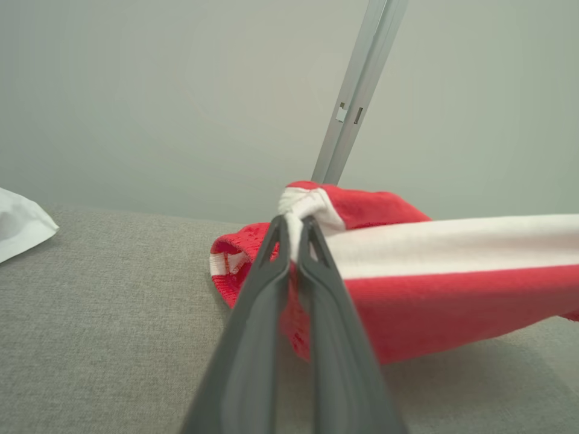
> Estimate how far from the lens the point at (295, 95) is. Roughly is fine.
Roughly 51 cm
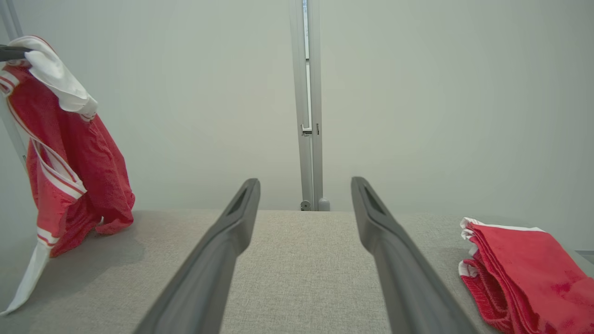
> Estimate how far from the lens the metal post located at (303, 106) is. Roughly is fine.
Roughly 62 cm
